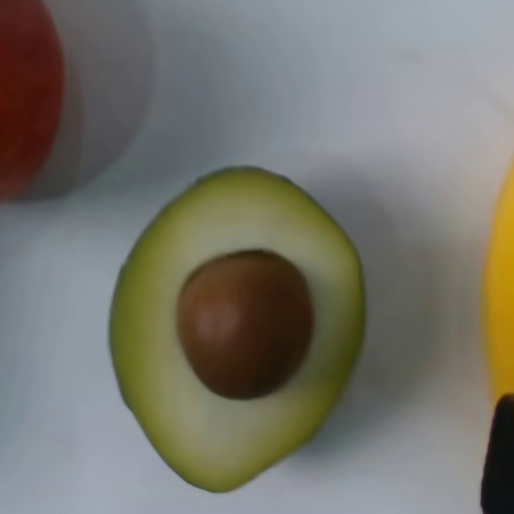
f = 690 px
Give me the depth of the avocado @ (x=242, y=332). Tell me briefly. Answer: Seen from the camera, the avocado @ (x=242, y=332) lies at a depth of 0.162 m.
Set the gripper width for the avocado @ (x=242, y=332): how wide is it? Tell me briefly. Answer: The avocado @ (x=242, y=332) measures 0.073 m across.
